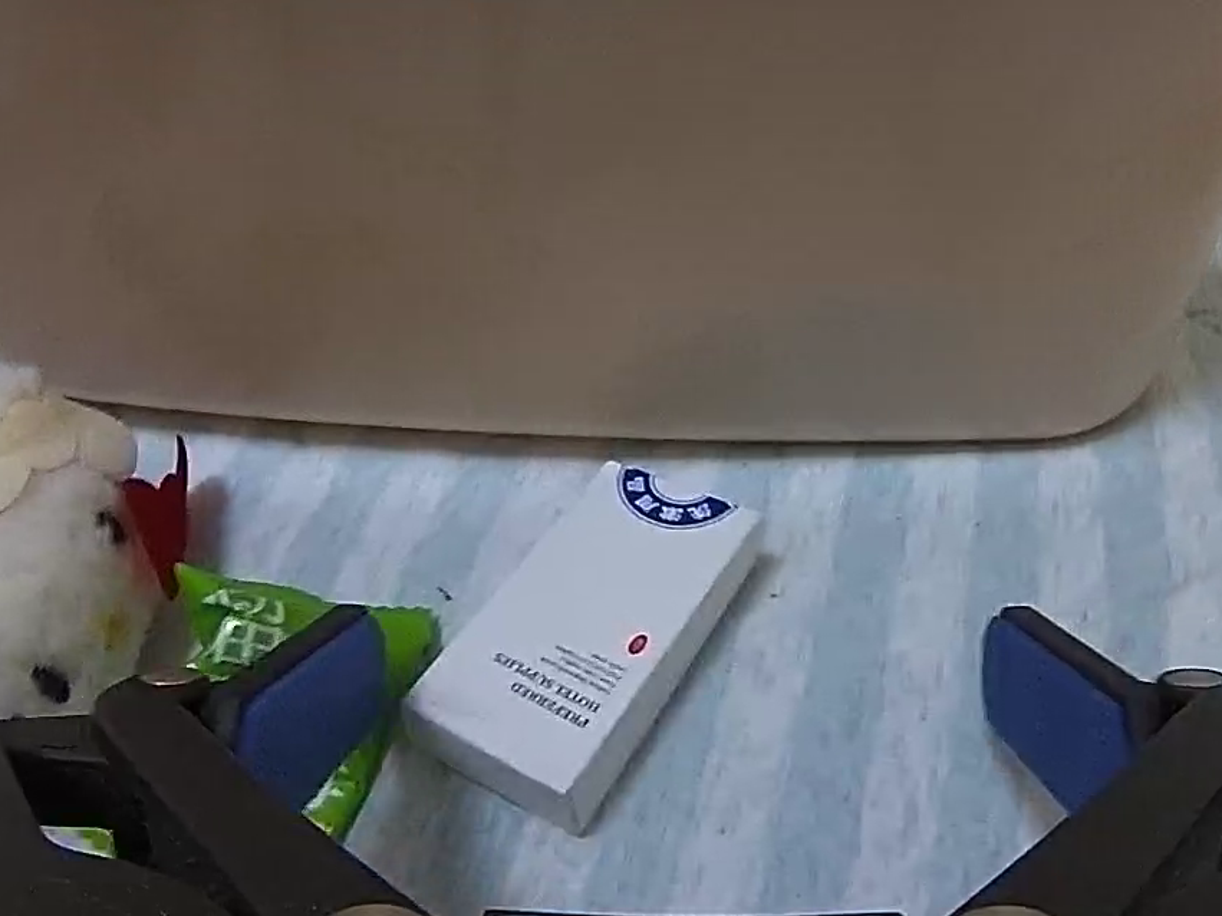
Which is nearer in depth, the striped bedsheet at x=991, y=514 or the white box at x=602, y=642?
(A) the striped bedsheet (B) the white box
(B) the white box
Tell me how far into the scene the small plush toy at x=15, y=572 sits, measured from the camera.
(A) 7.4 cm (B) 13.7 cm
(B) 13.7 cm
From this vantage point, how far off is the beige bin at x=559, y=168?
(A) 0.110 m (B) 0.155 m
(B) 0.155 m
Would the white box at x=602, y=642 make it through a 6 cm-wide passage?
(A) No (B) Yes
(B) Yes
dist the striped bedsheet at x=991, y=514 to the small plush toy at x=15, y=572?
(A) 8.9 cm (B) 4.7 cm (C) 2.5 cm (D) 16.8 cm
(D) 16.8 cm
